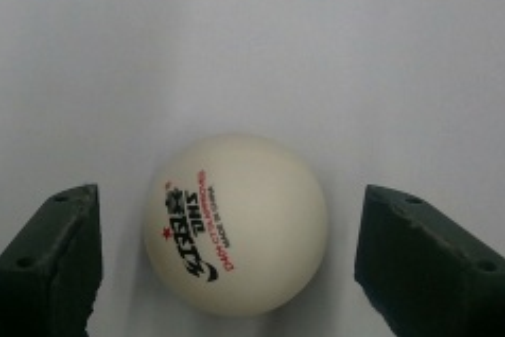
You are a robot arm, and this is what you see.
Can I get the width of the small round ball located at (236, 225)? Roughly is fine.
Answer:
4cm.
